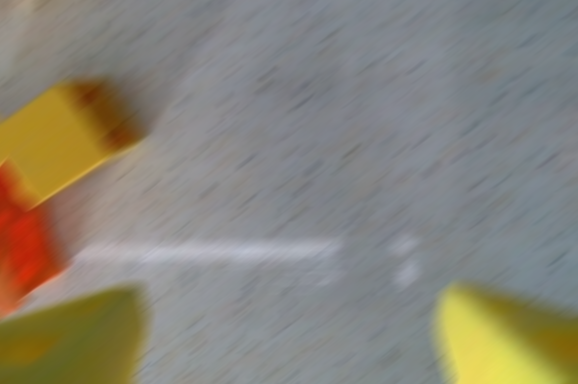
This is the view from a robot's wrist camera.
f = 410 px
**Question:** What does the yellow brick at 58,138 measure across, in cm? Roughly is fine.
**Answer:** 3 cm

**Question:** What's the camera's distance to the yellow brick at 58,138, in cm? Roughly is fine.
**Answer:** 15 cm

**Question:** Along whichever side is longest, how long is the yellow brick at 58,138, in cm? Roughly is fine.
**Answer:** 5 cm

